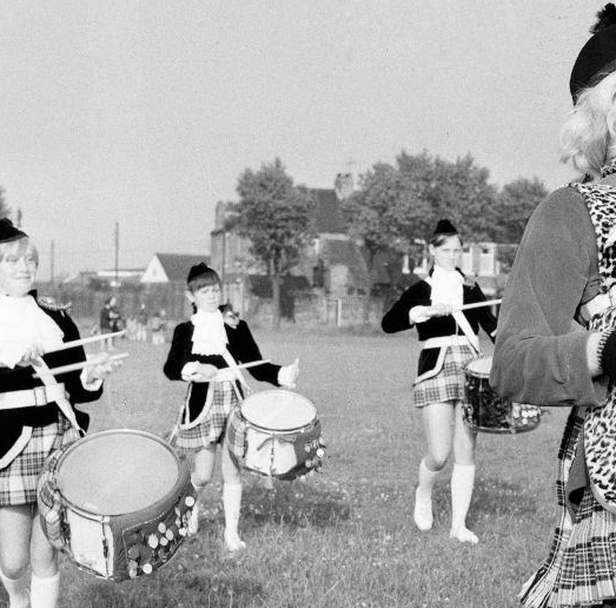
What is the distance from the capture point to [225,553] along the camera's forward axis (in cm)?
706

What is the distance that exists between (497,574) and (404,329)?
7.69 feet

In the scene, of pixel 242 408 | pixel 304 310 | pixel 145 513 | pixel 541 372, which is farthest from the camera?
pixel 304 310

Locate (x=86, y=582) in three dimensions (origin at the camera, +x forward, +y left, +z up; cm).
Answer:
(627, 115, -145)

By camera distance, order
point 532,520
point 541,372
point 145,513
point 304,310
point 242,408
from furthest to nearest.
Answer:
1. point 304,310
2. point 532,520
3. point 242,408
4. point 145,513
5. point 541,372

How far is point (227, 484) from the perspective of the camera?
7.52m

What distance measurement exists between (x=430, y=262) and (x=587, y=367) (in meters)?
6.43

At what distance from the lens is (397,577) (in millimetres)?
6217

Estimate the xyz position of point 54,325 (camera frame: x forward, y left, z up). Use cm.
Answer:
(521, 107, -10)

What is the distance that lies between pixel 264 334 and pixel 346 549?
46094 millimetres

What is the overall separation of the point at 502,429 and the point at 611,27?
5.12 metres

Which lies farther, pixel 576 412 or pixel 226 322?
pixel 226 322

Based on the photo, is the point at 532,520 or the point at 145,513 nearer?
the point at 145,513

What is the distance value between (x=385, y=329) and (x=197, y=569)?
2418 mm

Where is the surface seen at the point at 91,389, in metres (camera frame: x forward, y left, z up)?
(5.34, 0.95, -0.38)

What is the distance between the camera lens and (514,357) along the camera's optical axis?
8.28ft

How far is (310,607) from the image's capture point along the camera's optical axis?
220 inches

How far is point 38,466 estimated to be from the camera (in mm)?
5038

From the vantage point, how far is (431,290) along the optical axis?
8.31m

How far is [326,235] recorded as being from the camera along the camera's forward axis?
248 ft

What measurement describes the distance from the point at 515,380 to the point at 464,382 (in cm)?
556

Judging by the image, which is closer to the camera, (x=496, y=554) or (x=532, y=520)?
(x=496, y=554)

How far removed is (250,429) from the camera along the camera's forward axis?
688 centimetres
